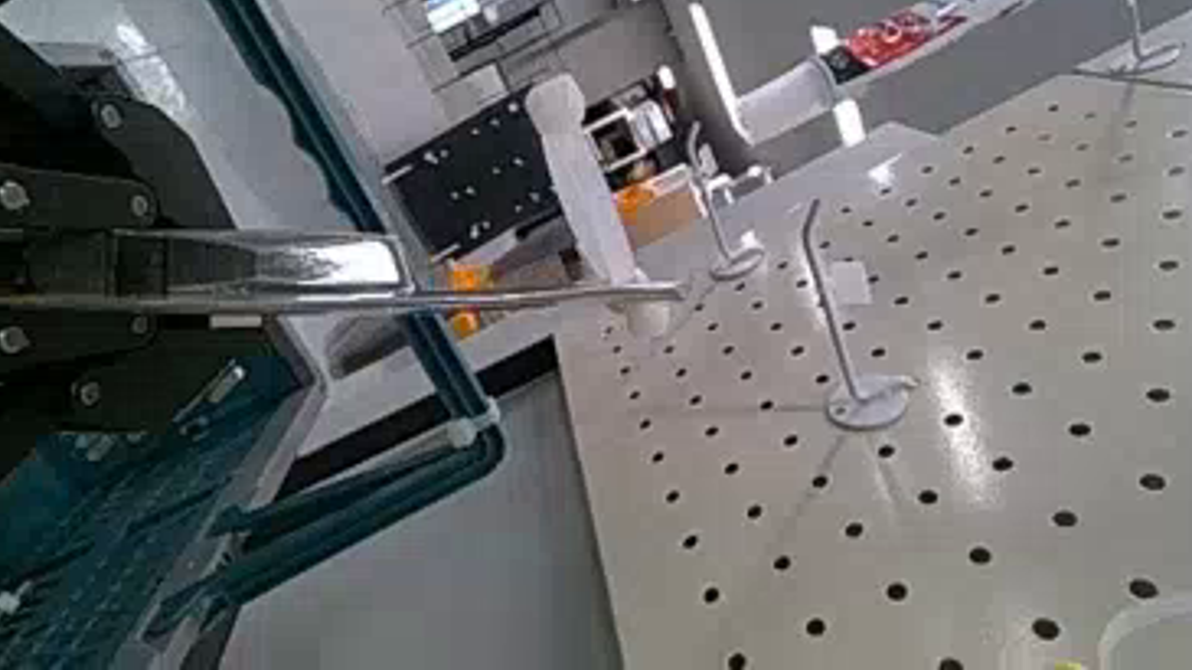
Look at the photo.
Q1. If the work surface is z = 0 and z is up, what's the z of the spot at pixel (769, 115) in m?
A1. It's 0.091 metres up.

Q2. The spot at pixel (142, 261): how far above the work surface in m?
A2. It's 0.209 metres up.

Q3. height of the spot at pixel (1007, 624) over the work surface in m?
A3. Its height is 0.000 metres.

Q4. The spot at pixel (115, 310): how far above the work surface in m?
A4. Its height is 0.205 metres.

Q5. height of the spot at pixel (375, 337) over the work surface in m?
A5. It's 0.082 metres up.

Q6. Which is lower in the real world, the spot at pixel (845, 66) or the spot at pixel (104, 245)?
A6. The spot at pixel (845, 66) is lower.

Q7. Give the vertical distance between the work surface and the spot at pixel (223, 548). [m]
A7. Its height is 0.104 metres.

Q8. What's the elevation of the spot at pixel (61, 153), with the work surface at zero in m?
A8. It's 0.229 metres up.

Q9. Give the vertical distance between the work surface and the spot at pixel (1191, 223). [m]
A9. Its height is 0.000 metres.

